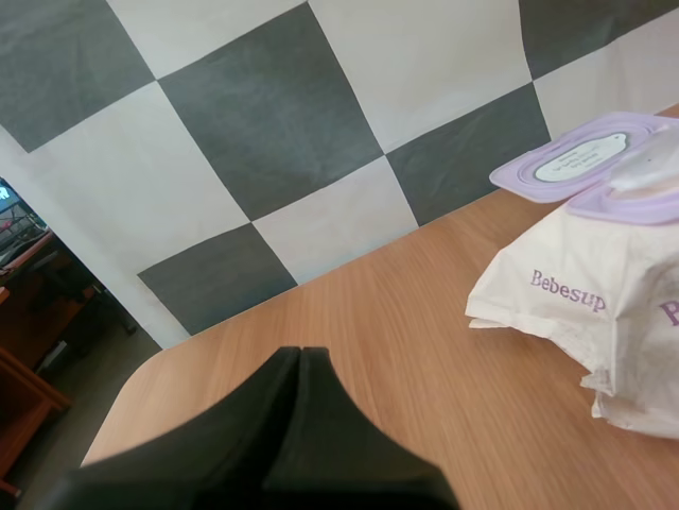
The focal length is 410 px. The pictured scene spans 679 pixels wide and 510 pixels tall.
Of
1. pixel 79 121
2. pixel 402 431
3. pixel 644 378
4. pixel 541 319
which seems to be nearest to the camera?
pixel 644 378

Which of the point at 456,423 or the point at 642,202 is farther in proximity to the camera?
the point at 456,423

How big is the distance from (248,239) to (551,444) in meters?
0.329

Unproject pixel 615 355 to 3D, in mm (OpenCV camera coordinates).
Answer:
(110, 42, 168)

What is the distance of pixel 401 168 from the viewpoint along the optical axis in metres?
0.415

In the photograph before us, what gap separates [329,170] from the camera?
1.341ft

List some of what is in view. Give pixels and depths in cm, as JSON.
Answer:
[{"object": "pack", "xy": [605, 320], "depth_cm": 18.4}]

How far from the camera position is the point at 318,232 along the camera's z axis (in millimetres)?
439

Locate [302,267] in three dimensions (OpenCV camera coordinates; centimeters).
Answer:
(-4.9, 1.5, 45.9)

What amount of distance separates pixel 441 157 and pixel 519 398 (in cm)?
25.4

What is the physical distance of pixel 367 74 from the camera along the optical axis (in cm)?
36.8

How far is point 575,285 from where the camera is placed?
0.200 meters

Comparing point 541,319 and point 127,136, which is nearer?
point 541,319

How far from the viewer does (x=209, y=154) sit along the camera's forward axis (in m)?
0.390

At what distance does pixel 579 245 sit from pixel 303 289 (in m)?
0.312

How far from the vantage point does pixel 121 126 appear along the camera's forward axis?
1.220ft

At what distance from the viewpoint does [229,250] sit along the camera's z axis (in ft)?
1.449

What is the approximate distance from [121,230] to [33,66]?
0.158m
